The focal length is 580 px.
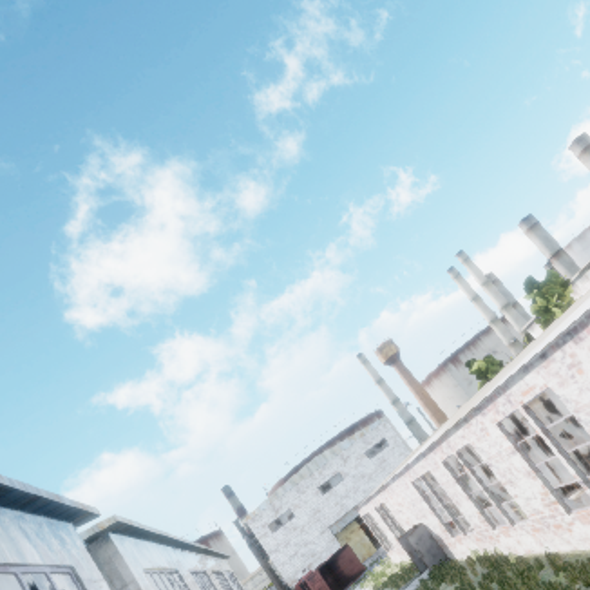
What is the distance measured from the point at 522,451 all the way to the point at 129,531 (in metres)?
10.8

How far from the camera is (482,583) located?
1812 centimetres

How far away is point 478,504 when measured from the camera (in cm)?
2065

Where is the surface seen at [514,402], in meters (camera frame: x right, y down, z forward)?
(5.78, 2.85, 14.16)

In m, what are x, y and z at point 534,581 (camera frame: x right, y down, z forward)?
(6.53, 7.83, 14.36)

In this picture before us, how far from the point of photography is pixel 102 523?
45.8ft

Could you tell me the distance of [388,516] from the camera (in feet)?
116

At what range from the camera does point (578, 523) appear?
14385mm

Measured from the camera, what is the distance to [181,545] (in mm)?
23566

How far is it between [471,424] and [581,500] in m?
6.29

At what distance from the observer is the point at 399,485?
28766 mm

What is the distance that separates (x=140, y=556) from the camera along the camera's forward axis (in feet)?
52.7

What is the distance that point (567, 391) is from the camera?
39.0ft

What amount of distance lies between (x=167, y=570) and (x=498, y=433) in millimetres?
11316

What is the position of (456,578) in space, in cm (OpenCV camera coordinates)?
(650, 1132, 2154)
